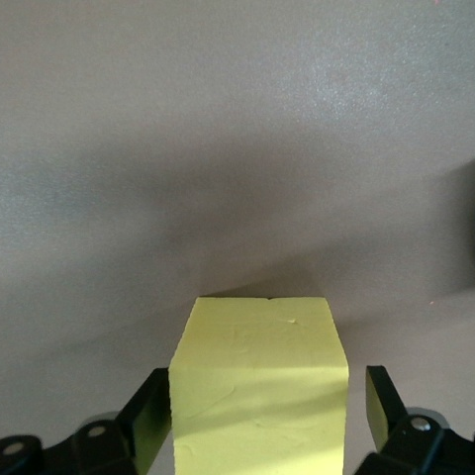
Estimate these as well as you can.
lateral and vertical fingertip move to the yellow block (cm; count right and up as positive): (+0, +2)
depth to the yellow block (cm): 13
